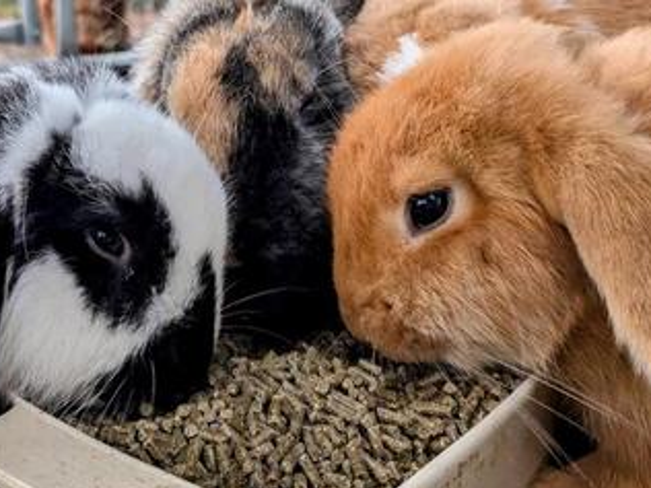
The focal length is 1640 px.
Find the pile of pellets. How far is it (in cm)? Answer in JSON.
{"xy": [310, 427], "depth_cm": 60.3}
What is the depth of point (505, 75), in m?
0.620
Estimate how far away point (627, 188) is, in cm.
57.0
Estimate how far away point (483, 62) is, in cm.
62.8
